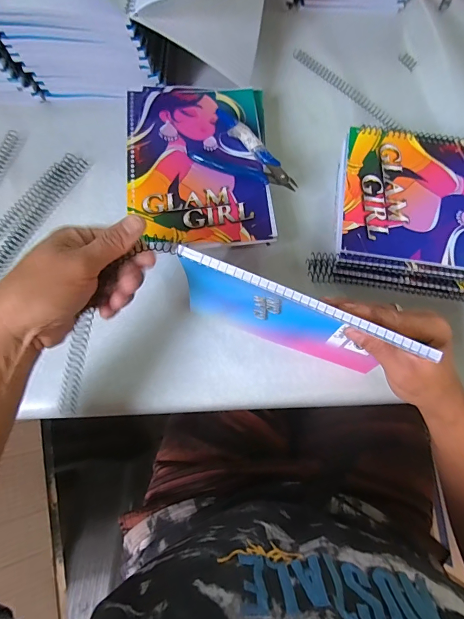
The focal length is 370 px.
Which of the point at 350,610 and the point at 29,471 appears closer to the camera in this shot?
the point at 350,610

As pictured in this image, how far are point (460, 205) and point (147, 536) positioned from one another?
492 mm

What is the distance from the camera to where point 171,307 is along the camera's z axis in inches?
15.77

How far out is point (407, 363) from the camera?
0.929 ft

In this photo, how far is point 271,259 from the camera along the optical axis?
41.5 cm

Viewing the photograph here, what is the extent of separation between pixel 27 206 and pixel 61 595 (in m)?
0.522

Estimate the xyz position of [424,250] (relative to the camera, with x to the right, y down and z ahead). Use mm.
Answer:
(188, -57, 357)

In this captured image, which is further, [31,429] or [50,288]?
[31,429]

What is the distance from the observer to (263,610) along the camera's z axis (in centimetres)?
20.5

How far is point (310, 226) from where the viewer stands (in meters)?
0.434

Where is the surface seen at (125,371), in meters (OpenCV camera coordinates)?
(-0.111, 0.064, 0.381)

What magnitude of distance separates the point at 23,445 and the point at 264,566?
0.445 meters

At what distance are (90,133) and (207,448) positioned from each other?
0.424 meters

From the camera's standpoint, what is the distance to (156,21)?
0.378m

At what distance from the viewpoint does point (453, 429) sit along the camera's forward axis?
29.7 cm

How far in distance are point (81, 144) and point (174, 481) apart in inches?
17.11

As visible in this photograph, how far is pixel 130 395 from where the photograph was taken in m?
0.372

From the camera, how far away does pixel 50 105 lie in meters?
0.471

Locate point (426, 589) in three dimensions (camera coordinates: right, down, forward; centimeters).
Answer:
(13.0, 18.8, 24.5)

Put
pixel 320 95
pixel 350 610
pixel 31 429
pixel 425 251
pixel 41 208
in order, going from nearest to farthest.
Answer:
pixel 350 610 → pixel 425 251 → pixel 41 208 → pixel 320 95 → pixel 31 429

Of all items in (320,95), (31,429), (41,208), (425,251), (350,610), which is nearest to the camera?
(350,610)

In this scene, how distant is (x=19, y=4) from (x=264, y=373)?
18.17 inches

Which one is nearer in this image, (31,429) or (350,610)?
(350,610)
